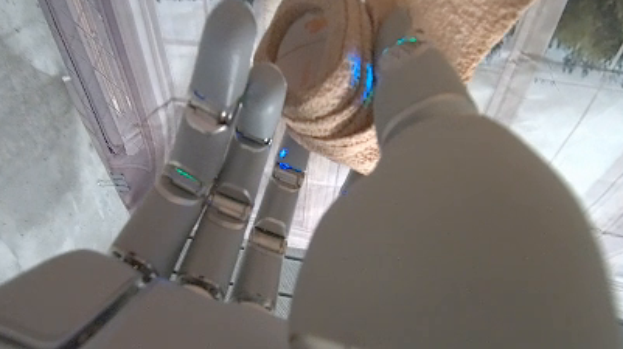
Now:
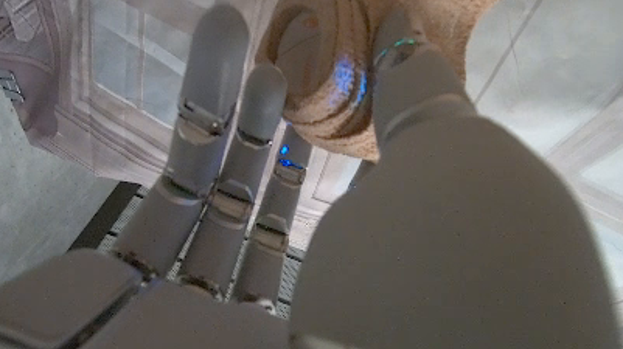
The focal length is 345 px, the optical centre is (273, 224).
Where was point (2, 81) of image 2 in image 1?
[115, 180]
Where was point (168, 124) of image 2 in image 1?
hidden
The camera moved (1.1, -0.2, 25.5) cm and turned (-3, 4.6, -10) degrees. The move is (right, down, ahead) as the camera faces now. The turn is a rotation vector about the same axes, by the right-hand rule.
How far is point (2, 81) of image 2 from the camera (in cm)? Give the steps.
In image 1: (115, 180)
Lens distortion: small, but non-square pixels can throw off triangulation
Depth by eye ≈ 56.6 cm
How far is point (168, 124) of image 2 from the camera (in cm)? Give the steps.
In image 1: hidden, so can't triangulate
Depth by eye ≈ 45.0 cm
